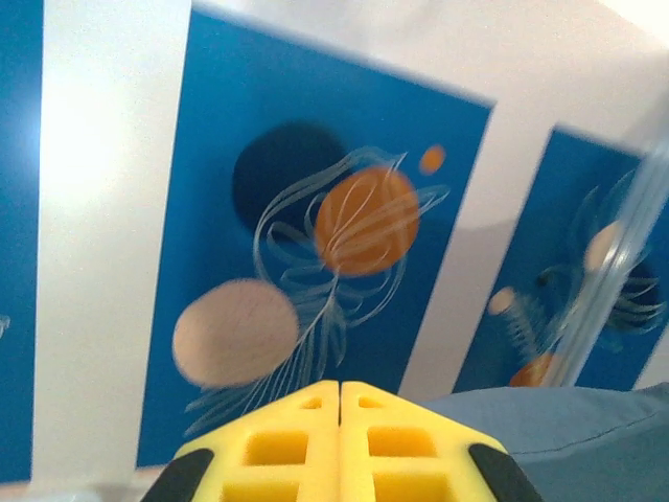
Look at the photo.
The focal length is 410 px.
I need to know which is nearer the camera, the spot at (53, 267) or the spot at (283, 344). Answer: the spot at (53, 267)
Which one is less deep in the scene, the spot at (550, 287) or the spot at (251, 107)? Answer: the spot at (251, 107)
Please report the distance between the lens and the spot at (249, 27). In inches, please. Answer: approximately 17.1 inches
